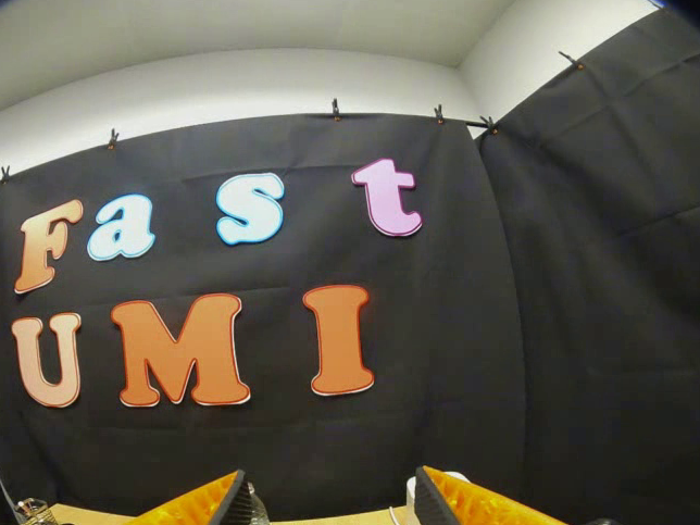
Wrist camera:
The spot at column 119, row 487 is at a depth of 23.4 inches.
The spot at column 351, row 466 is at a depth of 29.6 inches.
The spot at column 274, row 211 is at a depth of 37.9 inches.
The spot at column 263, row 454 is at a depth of 28.8 inches.
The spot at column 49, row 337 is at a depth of 26.7 inches.
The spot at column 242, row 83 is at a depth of 57.6 inches.
